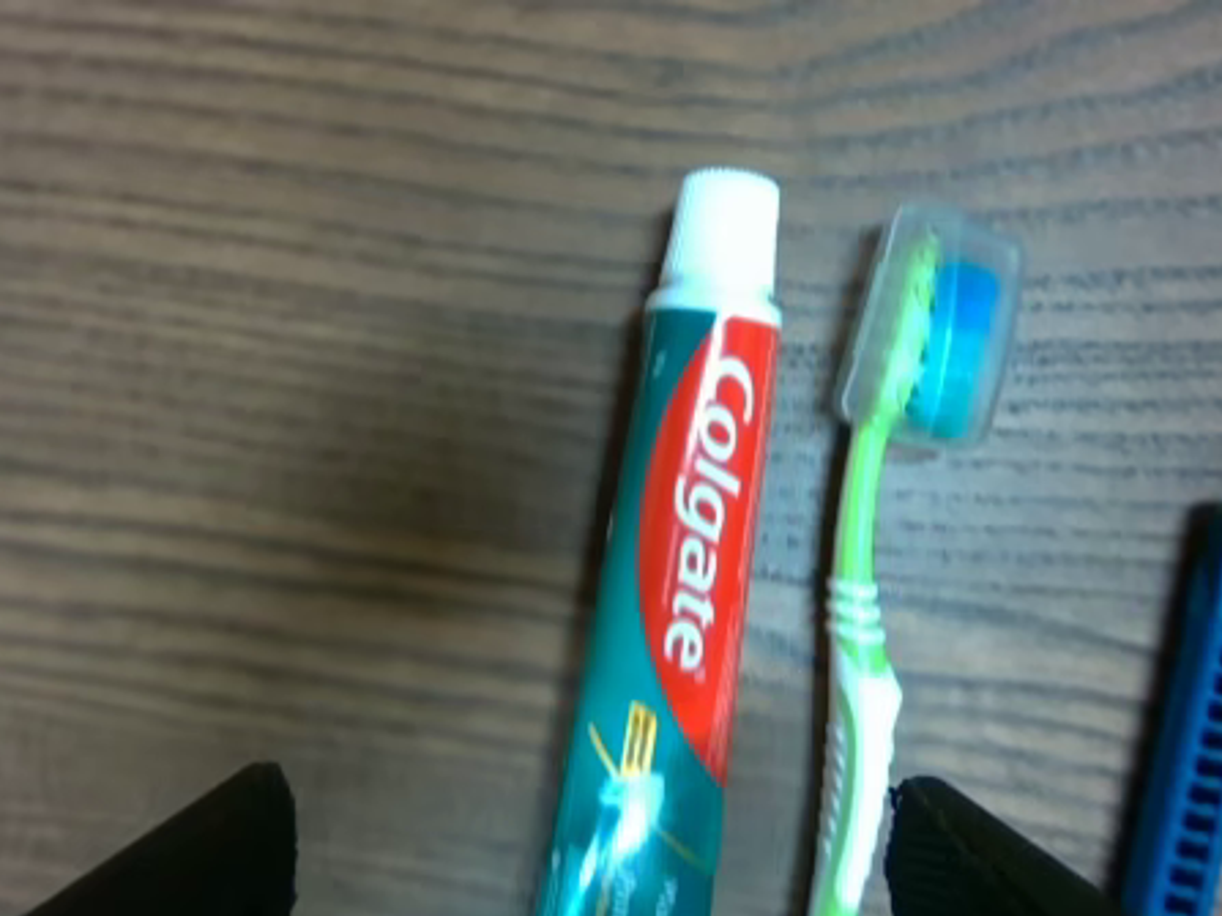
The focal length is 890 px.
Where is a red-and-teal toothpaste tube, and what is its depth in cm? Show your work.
Location: (624, 900)
Edge pixels: (603, 571), (746, 599)
Size in the image = √((746 − 603)² + (599 − 571)²) = 146 px
True size ≈ 2.2 cm
Depth = focal length × true size / size in the image = 890 × 2.2 / 146 = 13.4 cm
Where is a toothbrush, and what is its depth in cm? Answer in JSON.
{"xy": [928, 356], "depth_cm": 13.4}
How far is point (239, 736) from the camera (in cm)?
15.3
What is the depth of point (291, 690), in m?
0.153
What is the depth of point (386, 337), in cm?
15.5
